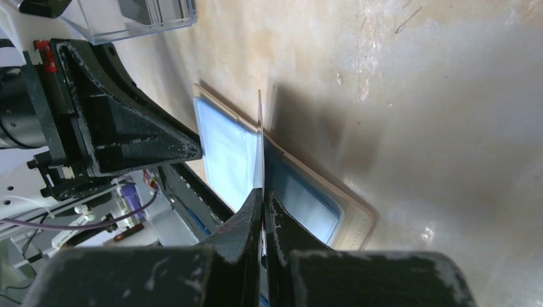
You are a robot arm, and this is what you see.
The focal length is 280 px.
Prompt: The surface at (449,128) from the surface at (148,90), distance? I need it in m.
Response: Approx. 0.331 m

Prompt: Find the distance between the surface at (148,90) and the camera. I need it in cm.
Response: Approx. 33.6 cm

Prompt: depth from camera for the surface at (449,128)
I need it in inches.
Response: Approx. 3.4 in

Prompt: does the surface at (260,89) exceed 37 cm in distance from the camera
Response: No

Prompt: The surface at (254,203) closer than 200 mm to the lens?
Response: Yes

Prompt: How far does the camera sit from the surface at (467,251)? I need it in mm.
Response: Approx. 97 mm

